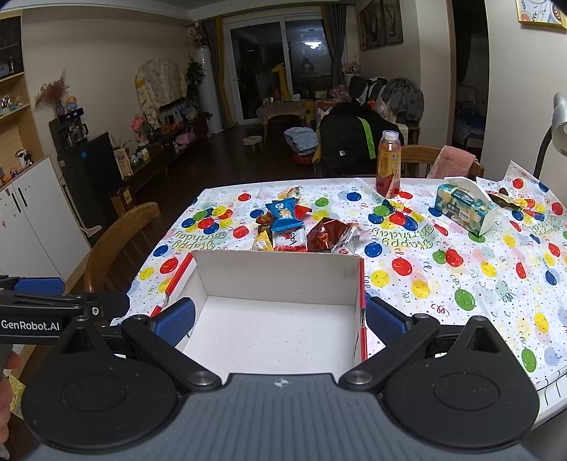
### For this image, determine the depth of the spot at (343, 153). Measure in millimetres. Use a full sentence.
The camera is separated from the spot at (343, 153) by 2017 millimetres.

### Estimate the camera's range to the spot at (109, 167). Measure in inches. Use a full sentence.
The spot at (109, 167) appears at a camera distance of 81.4 inches.

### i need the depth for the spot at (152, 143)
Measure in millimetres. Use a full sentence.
Looking through the camera, the spot at (152, 143) is about 2956 millimetres away.

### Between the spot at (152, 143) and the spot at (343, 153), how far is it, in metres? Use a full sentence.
The estimated distance from the spot at (152, 143) to the spot at (343, 153) is 2.396 metres.

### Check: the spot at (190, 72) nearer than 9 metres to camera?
Yes

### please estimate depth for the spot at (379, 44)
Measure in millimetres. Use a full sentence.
The spot at (379, 44) sits 2524 millimetres from the camera.

